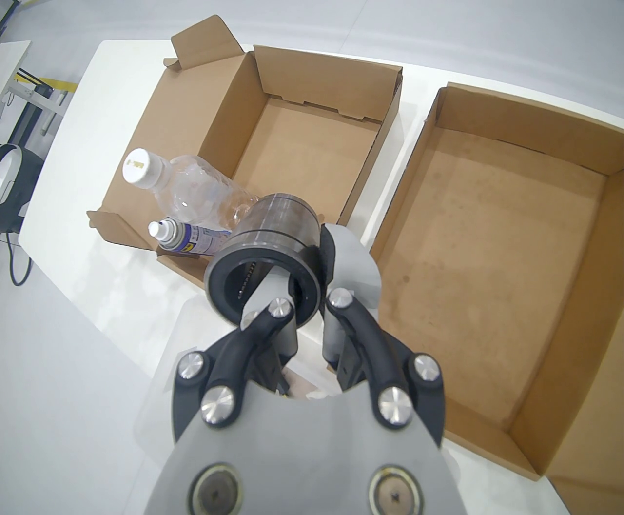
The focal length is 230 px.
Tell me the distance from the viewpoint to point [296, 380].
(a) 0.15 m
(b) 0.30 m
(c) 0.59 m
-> b
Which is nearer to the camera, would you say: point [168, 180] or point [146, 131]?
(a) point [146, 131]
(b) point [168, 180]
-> b
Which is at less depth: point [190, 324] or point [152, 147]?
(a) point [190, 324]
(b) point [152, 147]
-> a
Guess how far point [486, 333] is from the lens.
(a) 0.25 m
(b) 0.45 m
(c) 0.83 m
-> a
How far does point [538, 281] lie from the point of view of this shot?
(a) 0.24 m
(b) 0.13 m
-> a
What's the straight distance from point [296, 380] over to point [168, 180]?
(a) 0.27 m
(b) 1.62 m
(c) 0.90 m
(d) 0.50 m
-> a
